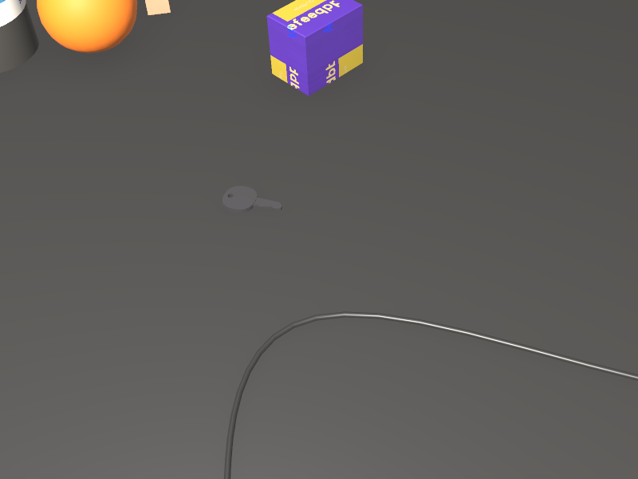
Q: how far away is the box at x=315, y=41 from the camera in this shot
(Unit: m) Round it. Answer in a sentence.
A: In this image, the depth of the box at x=315, y=41 is roughly 0.64m.
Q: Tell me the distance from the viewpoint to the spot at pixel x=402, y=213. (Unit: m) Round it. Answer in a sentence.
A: Seen from the camera, the spot at pixel x=402, y=213 lies at a depth of 0.58m.
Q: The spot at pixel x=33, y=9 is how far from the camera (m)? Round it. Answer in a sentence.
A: The estimated depth of the spot at pixel x=33, y=9 from the camera is 0.78m.
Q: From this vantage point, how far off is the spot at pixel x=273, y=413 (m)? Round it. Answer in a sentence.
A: The distance from the camera to the spot at pixel x=273, y=413 is 0.47m.
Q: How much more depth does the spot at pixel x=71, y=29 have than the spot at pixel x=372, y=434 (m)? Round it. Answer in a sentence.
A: The depth of the spot at pixel x=71, y=29 exceeds that of the spot at pixel x=372, y=434 by 0.22m.
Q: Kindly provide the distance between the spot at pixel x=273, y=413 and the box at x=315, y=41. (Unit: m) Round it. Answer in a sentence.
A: Measured in 3D, the distance from the spot at pixel x=273, y=413 to the box at x=315, y=41 is 0.30m.
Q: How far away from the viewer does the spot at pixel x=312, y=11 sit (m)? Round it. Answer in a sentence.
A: The spot at pixel x=312, y=11 sits 0.66m from the camera.
